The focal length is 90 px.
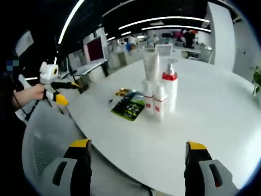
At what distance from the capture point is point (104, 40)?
10.057ft

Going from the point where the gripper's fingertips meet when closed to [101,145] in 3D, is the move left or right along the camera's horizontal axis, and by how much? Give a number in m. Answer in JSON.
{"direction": "left", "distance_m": 0.111}

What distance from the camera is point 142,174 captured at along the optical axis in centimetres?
14.2

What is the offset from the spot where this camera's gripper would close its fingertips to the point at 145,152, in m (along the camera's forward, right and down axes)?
(0.058, 0.012, 0.067)

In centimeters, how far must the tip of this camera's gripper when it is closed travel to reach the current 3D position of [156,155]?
9.2

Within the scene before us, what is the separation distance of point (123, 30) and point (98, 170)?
509.1 cm

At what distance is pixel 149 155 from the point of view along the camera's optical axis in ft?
0.585

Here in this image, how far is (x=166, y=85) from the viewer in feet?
0.652

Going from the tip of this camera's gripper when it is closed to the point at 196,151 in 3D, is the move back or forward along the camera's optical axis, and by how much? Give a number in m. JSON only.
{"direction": "back", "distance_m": 0.065}

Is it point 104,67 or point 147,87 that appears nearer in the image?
point 147,87

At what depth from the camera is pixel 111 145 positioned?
215 millimetres

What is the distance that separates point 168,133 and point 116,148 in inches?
5.88

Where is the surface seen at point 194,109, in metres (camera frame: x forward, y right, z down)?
(0.256, 0.207, 0.024)

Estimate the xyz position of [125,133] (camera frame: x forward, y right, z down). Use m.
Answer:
(0.241, -0.032, 0.090)

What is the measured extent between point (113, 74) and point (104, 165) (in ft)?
2.179

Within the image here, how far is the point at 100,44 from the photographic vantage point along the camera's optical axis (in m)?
0.567

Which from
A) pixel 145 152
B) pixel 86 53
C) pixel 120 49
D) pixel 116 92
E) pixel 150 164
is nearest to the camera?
pixel 150 164

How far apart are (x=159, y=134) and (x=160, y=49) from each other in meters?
1.812

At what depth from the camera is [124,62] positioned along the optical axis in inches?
127.79

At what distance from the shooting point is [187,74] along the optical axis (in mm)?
475

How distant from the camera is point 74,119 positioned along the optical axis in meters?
0.332

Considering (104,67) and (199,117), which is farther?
(104,67)

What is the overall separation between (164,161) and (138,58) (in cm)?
289.4

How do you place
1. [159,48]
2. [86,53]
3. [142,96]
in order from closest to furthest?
1. [142,96]
2. [86,53]
3. [159,48]

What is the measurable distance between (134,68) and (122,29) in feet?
14.461

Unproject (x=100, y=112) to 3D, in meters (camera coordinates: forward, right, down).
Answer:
(0.335, -0.146, 0.041)

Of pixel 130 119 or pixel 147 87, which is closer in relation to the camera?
pixel 147 87
